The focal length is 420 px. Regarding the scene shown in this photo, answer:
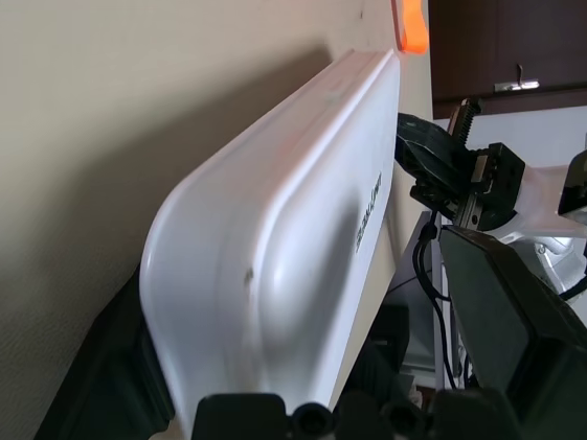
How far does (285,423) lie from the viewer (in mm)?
61

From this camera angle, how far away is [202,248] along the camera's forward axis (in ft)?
0.239

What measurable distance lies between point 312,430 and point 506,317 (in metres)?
0.045

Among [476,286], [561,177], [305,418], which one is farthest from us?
[561,177]

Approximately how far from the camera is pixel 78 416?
64 mm

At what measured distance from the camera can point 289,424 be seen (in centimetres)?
6.1

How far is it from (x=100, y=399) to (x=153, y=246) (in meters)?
0.028

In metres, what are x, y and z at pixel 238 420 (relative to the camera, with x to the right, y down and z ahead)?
(-0.008, 0.030, 0.061)

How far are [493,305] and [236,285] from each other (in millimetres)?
55

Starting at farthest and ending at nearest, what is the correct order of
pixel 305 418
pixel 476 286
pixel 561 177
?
pixel 561 177, pixel 476 286, pixel 305 418

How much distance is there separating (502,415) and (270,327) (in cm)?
3.9

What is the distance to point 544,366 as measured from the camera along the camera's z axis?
0.073 metres

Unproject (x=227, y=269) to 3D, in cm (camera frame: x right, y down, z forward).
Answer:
(-1.1, 0.9, 7.1)

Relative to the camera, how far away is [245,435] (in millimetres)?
59

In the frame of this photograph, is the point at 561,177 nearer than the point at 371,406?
No

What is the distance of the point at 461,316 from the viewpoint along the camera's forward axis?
10.4 cm

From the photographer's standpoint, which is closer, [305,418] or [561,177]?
[305,418]

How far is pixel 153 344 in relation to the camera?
0.080 meters

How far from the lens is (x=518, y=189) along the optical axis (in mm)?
271

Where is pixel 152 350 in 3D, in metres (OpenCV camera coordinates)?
(-0.028, 0.026, 0.080)

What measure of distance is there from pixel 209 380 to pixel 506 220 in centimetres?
25.5
